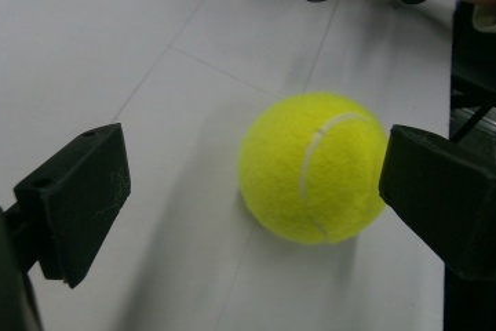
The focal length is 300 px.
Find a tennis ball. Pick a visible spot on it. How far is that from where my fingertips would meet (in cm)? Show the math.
Where the fingertips would meet: pixel (248, 152), depth ≈ 10.8 cm
Tennis ball: pixel (316, 141), depth ≈ 10.8 cm
Ahead = object depth - fingertip depth = 10.8 - 10.8 = 0.0 cm
Right of the fingertips ≈ 2.4 cm
Down from the fingertips ≈ -0.4 cm
Total distance = √(ahead² + right² + down²) = √(0.0² + 2.4² + (-0.4)²) = 2.4 cm
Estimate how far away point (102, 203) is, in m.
0.08
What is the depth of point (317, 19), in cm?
23.9
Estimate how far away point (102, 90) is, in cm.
16.9
